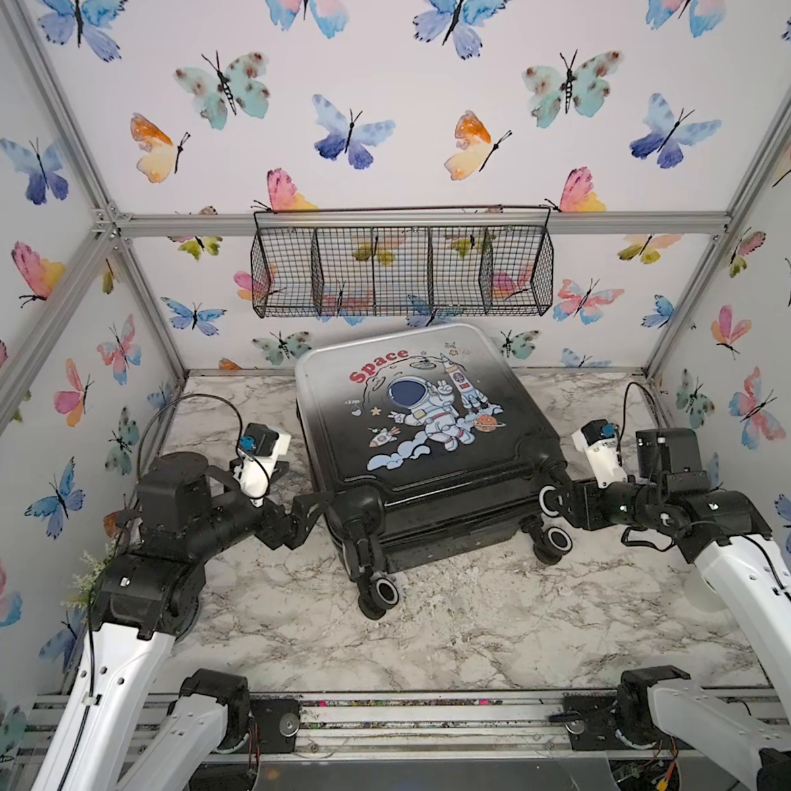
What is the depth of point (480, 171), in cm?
90.6
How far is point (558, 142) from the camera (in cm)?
86.0
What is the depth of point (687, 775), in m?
0.715
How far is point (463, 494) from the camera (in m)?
0.757
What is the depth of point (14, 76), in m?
0.743
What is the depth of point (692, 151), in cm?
87.0
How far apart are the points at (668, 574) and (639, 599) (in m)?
0.081
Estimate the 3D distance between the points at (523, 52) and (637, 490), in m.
0.680
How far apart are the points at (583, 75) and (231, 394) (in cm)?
93.1
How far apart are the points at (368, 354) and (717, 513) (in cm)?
60.8
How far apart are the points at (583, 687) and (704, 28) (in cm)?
102.6
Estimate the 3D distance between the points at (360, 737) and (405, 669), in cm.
11.9
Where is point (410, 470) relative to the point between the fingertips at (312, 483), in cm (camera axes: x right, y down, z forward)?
13.7, -1.0, 7.9
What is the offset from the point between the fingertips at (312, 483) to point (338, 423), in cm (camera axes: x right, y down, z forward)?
2.1, -8.1, 13.5
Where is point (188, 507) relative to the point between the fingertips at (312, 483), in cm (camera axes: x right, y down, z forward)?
-9.8, 0.2, -17.6
